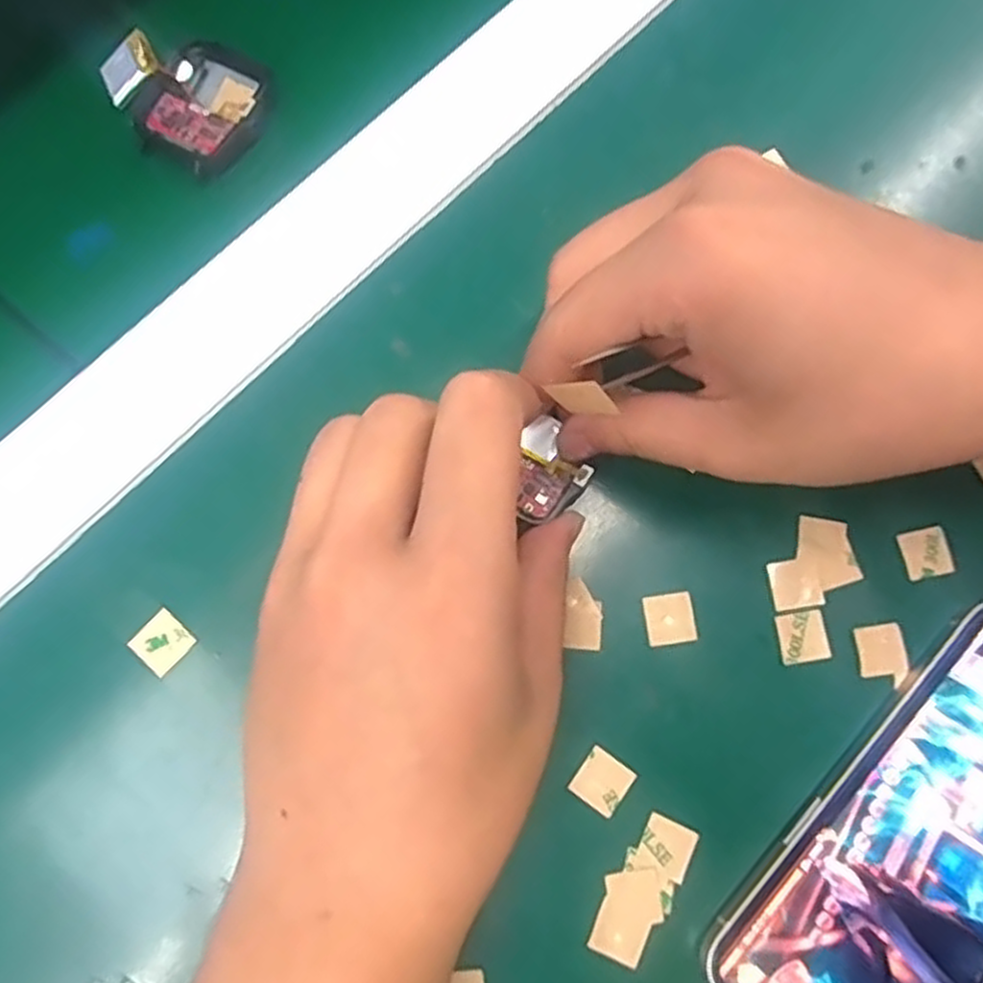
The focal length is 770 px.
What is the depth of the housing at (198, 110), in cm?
27.1
